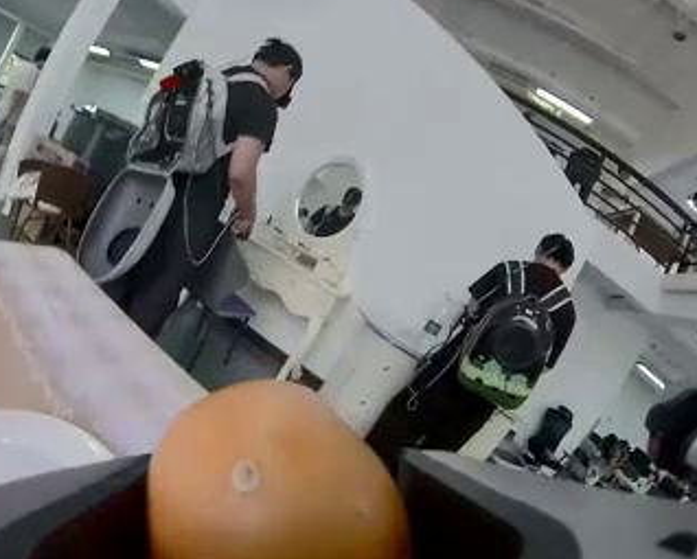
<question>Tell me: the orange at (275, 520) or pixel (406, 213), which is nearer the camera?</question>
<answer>orange at (275, 520)</answer>
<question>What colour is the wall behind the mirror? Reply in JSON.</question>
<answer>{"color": "white"}</answer>
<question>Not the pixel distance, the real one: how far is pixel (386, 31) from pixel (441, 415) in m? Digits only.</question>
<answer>2.77</answer>
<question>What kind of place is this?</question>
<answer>It is a large indoor room with white walls and a railed upper level.</answer>
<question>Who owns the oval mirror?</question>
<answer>Can't tell from the photo.</answer>
